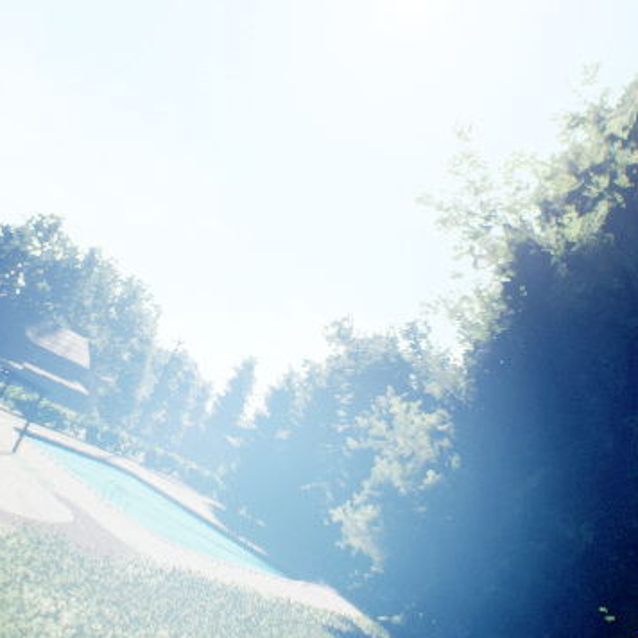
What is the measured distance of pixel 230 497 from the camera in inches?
1699

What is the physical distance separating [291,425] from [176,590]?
26.6 metres

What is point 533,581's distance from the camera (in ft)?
66.3

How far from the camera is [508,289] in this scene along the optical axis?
2334cm

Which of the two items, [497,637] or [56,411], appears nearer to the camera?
[497,637]

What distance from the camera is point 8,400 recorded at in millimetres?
40152

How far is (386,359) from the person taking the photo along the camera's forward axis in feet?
204

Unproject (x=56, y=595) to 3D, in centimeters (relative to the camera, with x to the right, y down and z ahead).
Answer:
(-511, 543, 1020)

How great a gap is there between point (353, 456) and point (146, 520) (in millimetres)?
14372

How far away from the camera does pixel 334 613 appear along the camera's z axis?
21.9 metres

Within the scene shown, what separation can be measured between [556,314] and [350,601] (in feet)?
52.3

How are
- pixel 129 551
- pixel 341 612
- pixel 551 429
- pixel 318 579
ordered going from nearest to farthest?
pixel 129 551 < pixel 551 429 < pixel 341 612 < pixel 318 579

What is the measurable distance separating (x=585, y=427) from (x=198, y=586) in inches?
537

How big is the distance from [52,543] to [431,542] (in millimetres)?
12872

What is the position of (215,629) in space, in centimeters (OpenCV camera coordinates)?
(-247, 744, 1299)

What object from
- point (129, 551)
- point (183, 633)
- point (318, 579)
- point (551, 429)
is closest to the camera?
point (183, 633)

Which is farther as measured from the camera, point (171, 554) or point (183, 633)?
point (171, 554)

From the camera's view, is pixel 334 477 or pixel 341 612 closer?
pixel 341 612

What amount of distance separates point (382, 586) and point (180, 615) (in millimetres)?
10751

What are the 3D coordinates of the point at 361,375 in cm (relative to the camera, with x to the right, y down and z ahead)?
(410, 626, 6249)

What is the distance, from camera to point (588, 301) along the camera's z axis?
19795mm

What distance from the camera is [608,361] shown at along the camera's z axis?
72.1ft

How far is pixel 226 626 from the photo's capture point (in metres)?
13.6
